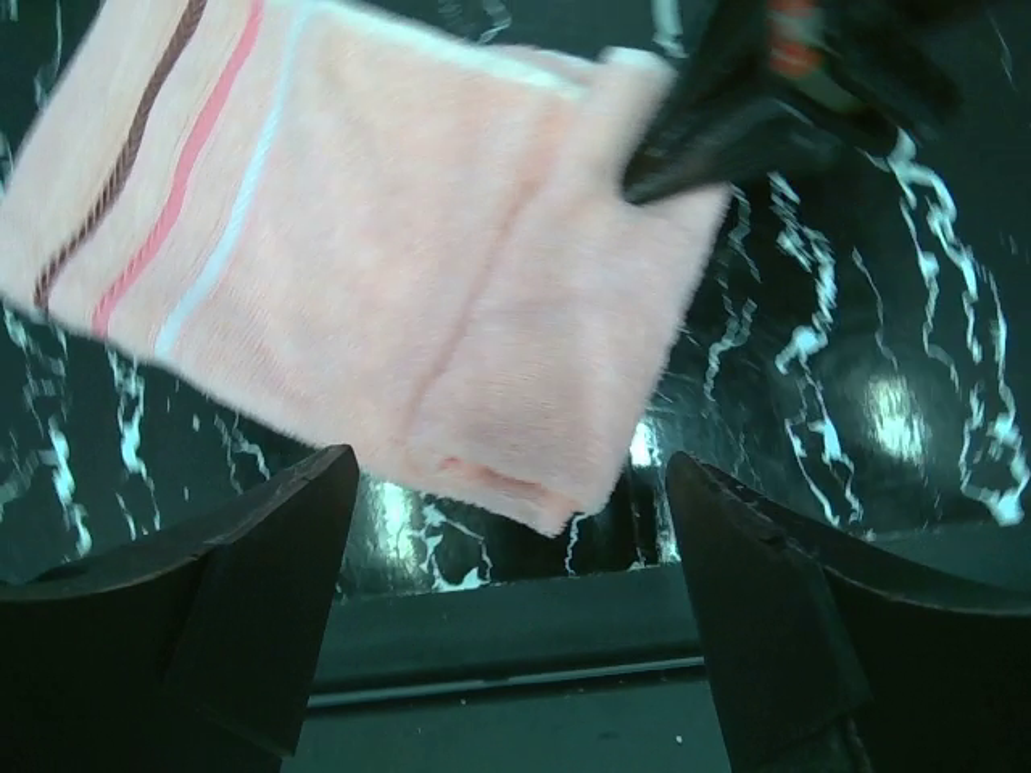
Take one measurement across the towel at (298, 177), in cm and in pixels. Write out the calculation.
True span: about 27.8 cm
Opposite edges: (61, 81), (676, 331)
Span in pixels = sqrt((676 - 61)^2 + (331 - 81)^2) = 664 px
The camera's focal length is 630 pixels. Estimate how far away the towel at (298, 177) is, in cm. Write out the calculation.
Depth = focal length * true span / span in pixels = 630 * 27.8 / 664 = 26.4 cm
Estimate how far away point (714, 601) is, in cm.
11.8
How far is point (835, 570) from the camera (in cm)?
8.0
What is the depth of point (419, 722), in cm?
24.4
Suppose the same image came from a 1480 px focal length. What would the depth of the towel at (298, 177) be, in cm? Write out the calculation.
Depth = focal length * true span / span in pixels = 1480 * 27.8 / 664 = 62.0 cm
